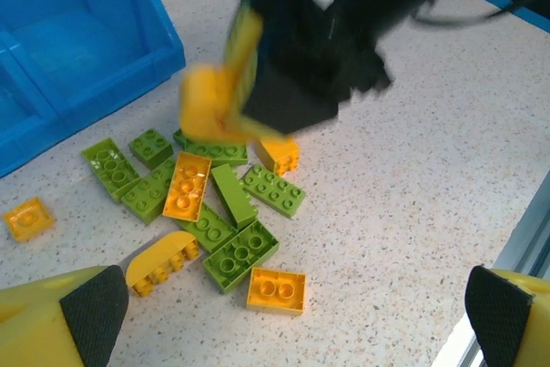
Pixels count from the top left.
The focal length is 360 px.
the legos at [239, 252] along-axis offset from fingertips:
0.18 metres
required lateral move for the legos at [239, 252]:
left
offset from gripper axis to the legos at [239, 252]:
left 0.05 metres and down 0.15 metres
